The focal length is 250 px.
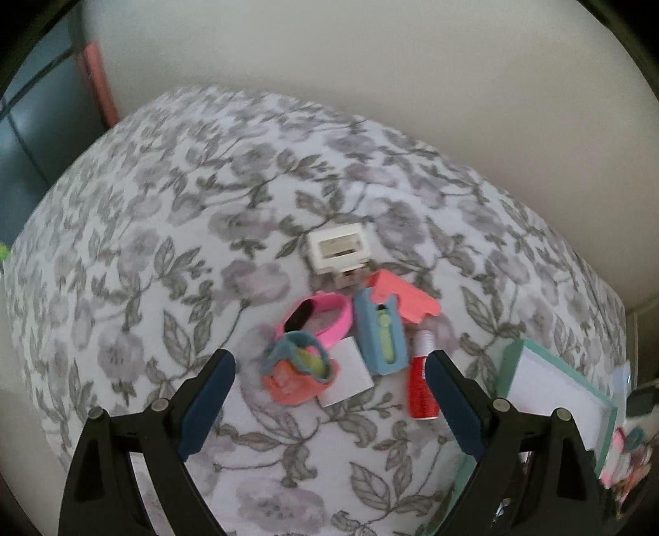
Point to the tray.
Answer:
[610,421]

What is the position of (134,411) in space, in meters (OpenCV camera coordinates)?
(-0.181, 0.119, 0.162)

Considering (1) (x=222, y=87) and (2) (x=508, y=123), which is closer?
(2) (x=508, y=123)

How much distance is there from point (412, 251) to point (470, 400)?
198 millimetres

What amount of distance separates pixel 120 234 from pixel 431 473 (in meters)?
0.433

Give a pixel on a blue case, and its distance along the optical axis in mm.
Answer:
[381,340], 190 mm

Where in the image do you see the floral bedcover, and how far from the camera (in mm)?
[165,248], 236 mm

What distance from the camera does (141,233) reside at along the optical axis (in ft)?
0.796

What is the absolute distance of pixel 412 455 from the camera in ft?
0.554

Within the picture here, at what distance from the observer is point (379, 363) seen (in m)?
0.183

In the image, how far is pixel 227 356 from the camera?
0.101 m

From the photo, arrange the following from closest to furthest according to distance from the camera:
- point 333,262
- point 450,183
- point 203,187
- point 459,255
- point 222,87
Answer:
point 333,262 → point 459,255 → point 203,187 → point 450,183 → point 222,87

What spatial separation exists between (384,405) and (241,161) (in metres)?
0.329

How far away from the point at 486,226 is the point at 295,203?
0.242m

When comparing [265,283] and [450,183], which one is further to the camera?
[450,183]

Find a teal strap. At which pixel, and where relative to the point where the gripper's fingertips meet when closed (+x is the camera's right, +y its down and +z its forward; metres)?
(278, 349), offset (-0.031, 0.006, 0.021)

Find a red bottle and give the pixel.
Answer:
(421, 384)

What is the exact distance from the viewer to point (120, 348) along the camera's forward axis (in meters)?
0.185

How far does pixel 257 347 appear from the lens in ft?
0.663

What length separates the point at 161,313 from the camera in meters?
0.206

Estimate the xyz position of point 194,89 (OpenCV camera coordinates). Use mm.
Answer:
(-338, -490, 432)

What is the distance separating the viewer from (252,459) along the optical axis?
161 millimetres

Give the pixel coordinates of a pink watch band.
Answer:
(317, 320)
